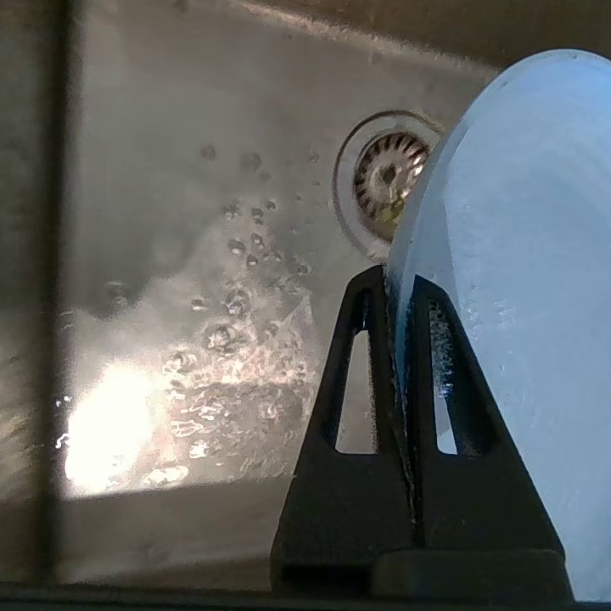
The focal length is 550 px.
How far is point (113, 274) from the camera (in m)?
0.323
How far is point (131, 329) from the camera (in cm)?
32.8
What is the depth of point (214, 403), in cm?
35.3
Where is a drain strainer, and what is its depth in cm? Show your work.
Pixel: (389, 142)
Edges: (348, 236), (404, 112)
Size in pixels = sqrt((404 - 348)^2 + (236 - 112)^2) = 136 px
True size: about 10.5 cm
Distance from the camera = focal length * true size / size in pixels = 550 * 10.5 / 136 = 42.5 cm
